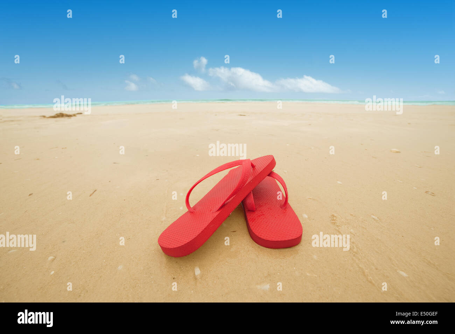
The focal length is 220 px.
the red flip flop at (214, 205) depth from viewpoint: 15.1 in
